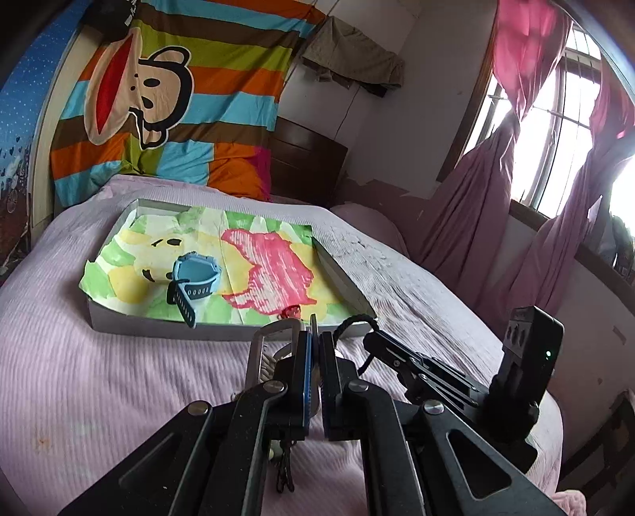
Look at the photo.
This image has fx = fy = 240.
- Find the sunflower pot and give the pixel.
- There isn't a sunflower pot in this view.
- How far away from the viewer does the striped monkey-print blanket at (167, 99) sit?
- 89.4 centimetres or so.
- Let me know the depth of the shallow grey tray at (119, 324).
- About 15.7 centimetres.
